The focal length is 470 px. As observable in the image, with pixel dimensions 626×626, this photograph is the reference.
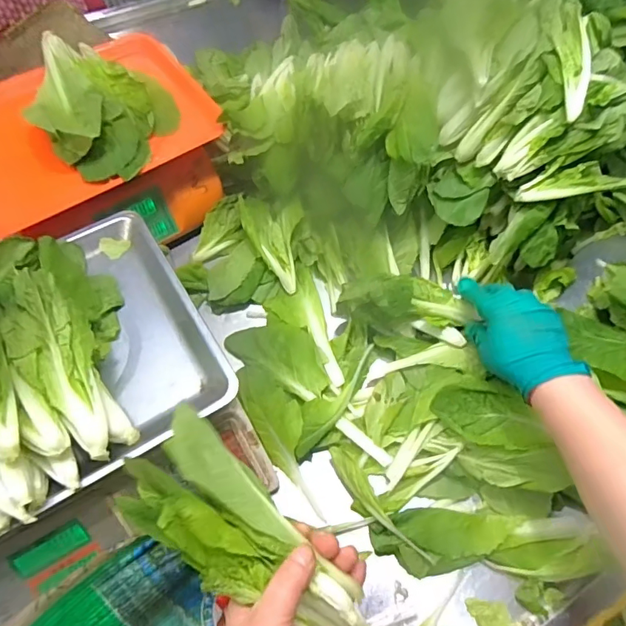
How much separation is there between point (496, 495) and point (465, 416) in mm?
81

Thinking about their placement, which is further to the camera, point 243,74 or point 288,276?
point 243,74

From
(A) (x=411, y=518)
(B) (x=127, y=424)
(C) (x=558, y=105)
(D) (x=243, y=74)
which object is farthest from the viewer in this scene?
(D) (x=243, y=74)

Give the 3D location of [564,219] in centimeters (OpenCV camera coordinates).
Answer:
(28.3, -10.5, 53.3)

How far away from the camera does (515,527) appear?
45.0cm

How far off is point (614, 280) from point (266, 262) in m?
0.405

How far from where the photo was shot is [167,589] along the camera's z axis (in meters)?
0.406

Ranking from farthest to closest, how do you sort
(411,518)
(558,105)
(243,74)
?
(243,74), (558,105), (411,518)

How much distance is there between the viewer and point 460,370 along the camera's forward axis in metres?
0.518

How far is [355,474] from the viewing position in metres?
0.457

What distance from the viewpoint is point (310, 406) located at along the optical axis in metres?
0.489

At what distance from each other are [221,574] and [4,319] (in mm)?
275

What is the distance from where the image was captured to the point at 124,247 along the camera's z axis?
0.488m

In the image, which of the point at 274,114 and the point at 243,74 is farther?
the point at 243,74

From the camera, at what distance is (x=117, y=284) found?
0.465 metres

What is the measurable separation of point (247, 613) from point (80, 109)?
1.740ft

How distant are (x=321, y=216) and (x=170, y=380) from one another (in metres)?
0.277

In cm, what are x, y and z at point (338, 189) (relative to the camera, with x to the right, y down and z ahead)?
(3.0, -14.4, 55.3)

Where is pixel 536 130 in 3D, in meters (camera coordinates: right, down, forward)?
(0.238, -0.195, 0.505)

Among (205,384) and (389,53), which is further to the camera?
(389,53)

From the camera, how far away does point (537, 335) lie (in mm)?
443

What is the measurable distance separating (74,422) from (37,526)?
98mm

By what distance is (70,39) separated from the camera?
0.759m
